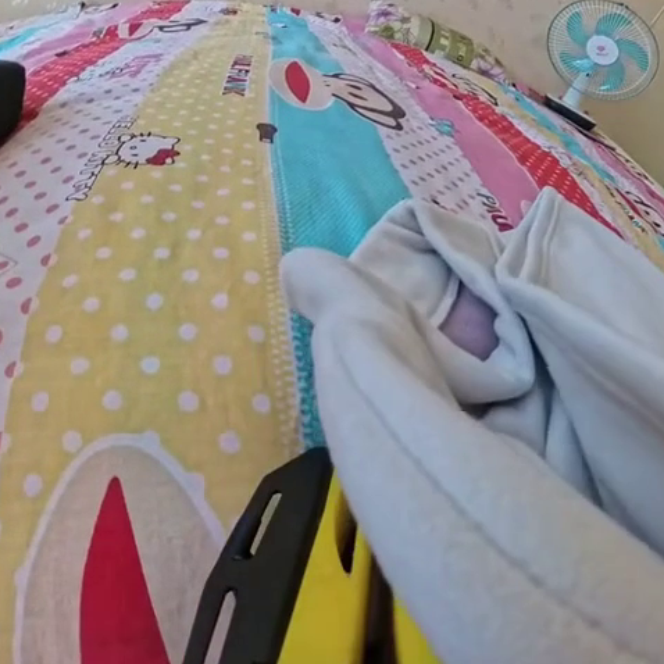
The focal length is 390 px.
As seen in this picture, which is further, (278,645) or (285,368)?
(285,368)

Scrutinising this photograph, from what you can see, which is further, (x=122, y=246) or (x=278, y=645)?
(x=122, y=246)

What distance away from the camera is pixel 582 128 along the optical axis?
3.831ft

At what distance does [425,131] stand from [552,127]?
2.373ft

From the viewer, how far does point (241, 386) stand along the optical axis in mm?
152

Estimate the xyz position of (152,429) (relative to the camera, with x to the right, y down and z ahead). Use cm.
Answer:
(-6.5, 3.1, 13.0)

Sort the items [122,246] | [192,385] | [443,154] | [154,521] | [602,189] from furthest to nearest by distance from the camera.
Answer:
[602,189] → [443,154] → [122,246] → [192,385] → [154,521]

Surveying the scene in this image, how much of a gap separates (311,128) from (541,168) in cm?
37.5

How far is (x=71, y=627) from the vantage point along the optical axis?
8.0 centimetres

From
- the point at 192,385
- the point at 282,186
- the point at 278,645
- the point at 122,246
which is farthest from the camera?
the point at 282,186

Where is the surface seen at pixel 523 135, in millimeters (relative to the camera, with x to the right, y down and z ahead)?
(332, -389, 653)

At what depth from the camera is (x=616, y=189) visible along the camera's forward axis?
71.5 centimetres

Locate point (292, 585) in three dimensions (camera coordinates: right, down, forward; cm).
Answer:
(-0.9, 5.0, 6.8)

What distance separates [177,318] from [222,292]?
0.026 meters

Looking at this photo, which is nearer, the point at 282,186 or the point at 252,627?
the point at 252,627

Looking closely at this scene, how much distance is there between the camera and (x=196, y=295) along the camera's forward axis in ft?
0.584

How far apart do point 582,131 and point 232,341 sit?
1482 millimetres

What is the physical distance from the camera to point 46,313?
0.154 m

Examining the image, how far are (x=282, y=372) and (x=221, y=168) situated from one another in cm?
17.5

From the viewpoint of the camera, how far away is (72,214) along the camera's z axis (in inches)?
7.96

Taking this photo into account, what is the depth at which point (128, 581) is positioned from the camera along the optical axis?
0.094 m

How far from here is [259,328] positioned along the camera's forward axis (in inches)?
6.84

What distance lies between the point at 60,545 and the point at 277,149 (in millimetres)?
297
